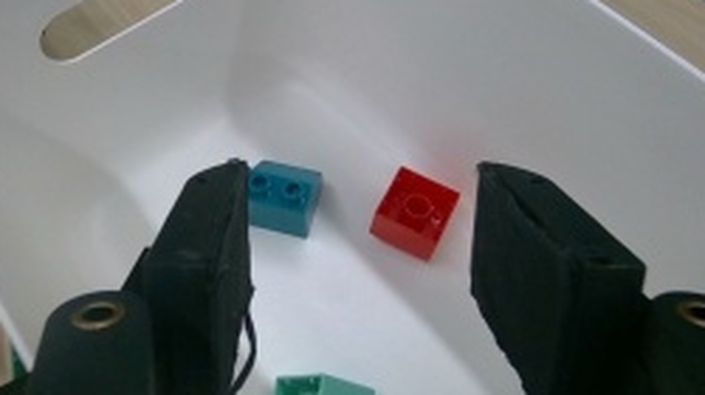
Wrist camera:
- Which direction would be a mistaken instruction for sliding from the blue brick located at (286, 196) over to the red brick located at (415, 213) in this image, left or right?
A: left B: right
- A: left
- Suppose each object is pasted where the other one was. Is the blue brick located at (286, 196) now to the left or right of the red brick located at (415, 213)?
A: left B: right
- B: right
